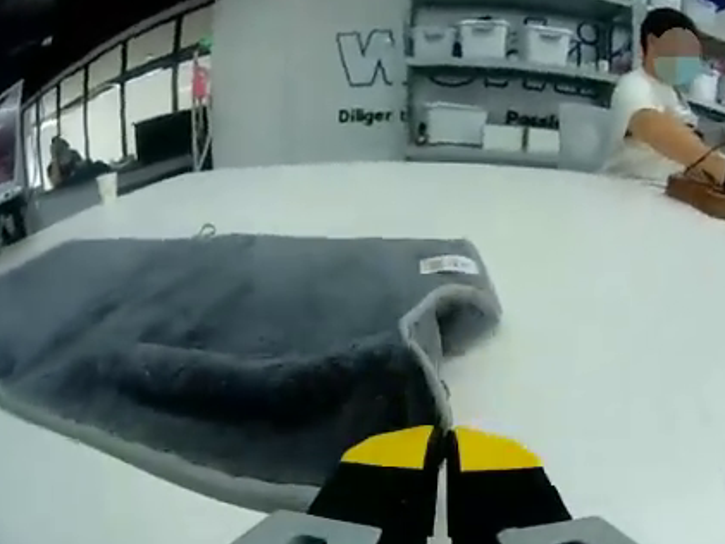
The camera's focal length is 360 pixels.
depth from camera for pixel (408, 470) 8.5 cm
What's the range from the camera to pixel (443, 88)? 246.7 cm
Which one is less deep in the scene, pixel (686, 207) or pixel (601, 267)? Pixel (601, 267)
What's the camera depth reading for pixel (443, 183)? 75.6 cm
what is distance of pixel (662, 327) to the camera 20.6 cm
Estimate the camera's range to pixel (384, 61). 249.5 cm
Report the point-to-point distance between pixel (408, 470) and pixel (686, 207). 89.2 cm
